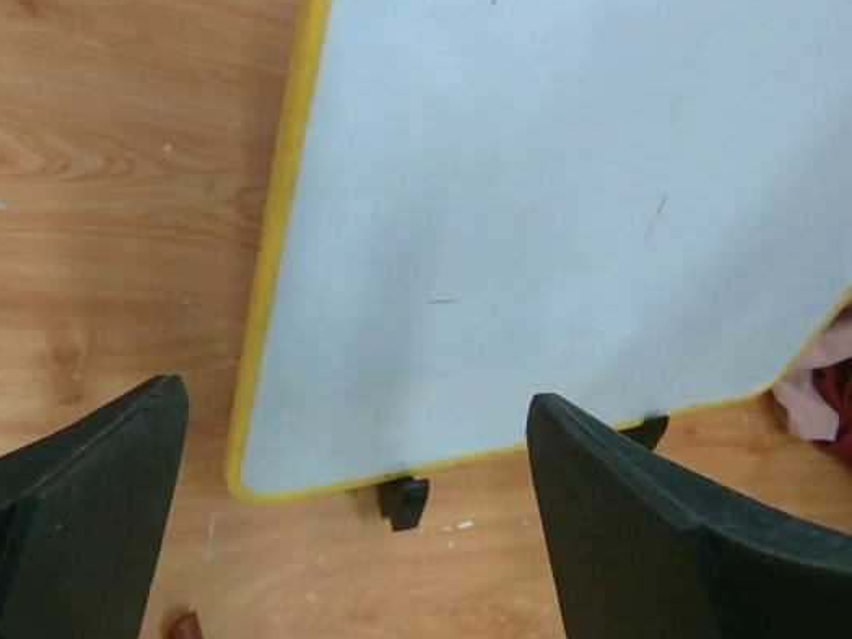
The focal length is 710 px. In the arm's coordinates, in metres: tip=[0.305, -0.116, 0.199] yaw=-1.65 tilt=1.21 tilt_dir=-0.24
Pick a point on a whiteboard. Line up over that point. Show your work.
Whiteboard: at (644, 109)
Spot straight below the gripper: (215, 456)
Error right in the picture ≈ 0.104 m
Error up in the picture ≈ 0.105 m
Picture right, in the arm's axes = (cos(yaw), sin(yaw)) = (cos(-1.65), sin(-1.65)) = (-0.079, -0.997)
Picture up, in the arm's axes = (-sin(yaw), cos(yaw)) = (0.997, -0.079)
Move = error right × picture right + error up × picture up = 0.104 × (-0.079, -0.997) + 0.105 × (0.997, -0.079) = (0.096, -0.112) m
Target = tip + move = (0.305, -0.116) + (0.096, -0.112) = (0.401, -0.228) m
Length of the move = √(0.096² + (-0.112)²) = 0.148 m
Lined up to begin with (within 0.02 m)? 0.148 ≥ 0.02, so no
